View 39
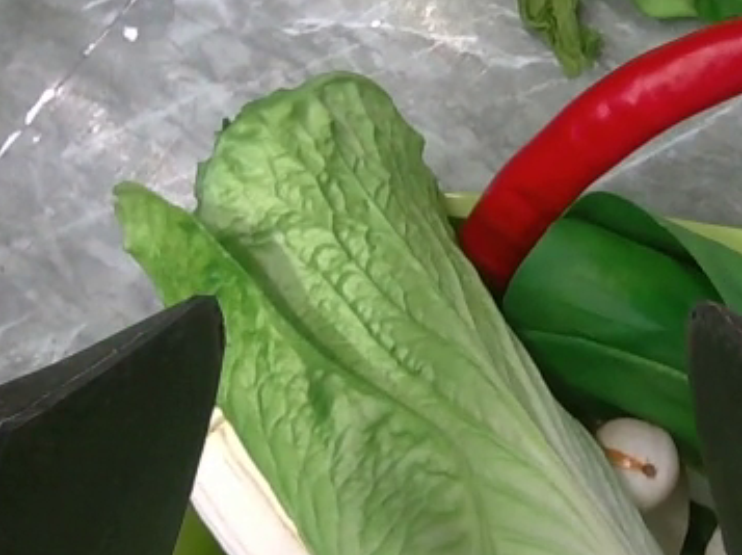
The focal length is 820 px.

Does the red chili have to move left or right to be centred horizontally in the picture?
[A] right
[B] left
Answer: B
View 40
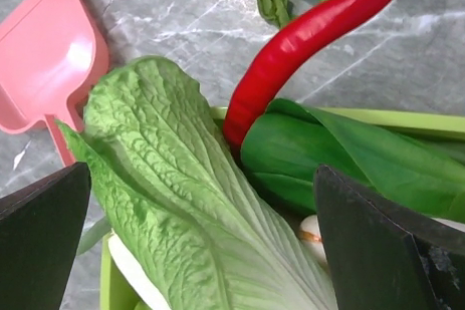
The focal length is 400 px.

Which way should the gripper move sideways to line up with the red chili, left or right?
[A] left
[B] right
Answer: B
